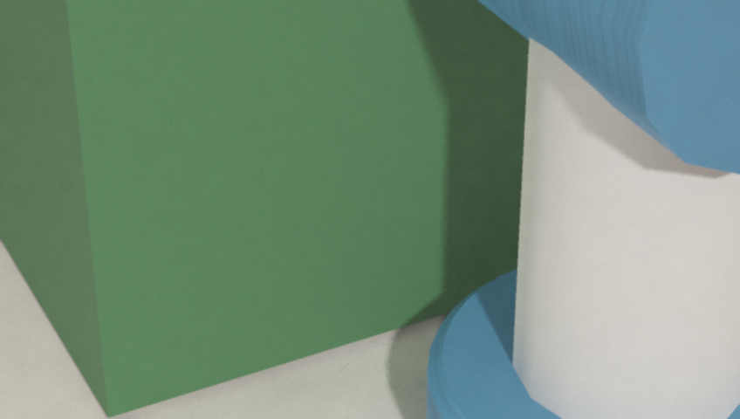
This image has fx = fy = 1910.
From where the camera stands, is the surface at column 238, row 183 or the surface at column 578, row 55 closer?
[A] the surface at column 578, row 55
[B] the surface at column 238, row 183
A
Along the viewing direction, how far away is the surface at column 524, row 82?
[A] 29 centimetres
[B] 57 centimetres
B
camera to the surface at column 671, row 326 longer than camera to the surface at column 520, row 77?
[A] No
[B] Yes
A
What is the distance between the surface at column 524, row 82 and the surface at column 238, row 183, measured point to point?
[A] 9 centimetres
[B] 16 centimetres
A
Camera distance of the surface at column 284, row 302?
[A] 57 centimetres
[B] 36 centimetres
A
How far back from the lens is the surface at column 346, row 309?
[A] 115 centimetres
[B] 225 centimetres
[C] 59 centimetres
C
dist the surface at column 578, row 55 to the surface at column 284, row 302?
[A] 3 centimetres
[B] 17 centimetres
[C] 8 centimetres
B
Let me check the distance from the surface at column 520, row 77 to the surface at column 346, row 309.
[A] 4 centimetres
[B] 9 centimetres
B
